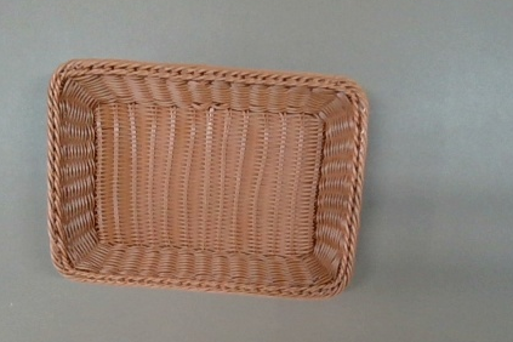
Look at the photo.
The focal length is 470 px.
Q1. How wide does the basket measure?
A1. 24.4 cm.

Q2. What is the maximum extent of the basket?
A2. 34.6 cm.

